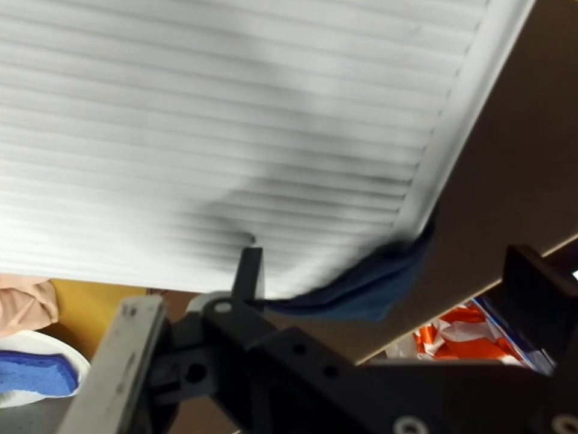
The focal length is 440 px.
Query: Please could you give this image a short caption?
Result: Gripper beside a white ribbed panel and blue fabric
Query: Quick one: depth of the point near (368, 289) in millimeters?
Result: It's roughly 167 mm from the lens.
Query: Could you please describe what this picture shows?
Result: A close-up from a gripper's camera shows a white ribbed panel with dark blue fabric at its edge, with a blue item on a white plate, some peach cloth and an orange-and-white item around it.
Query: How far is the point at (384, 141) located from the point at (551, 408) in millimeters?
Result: 87 mm or so.
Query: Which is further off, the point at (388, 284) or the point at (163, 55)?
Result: The point at (388, 284) is the more distant one.
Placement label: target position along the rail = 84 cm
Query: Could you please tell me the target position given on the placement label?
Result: 84 cm
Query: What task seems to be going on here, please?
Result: Possibly handling dark blue fabric by a ribbed panel
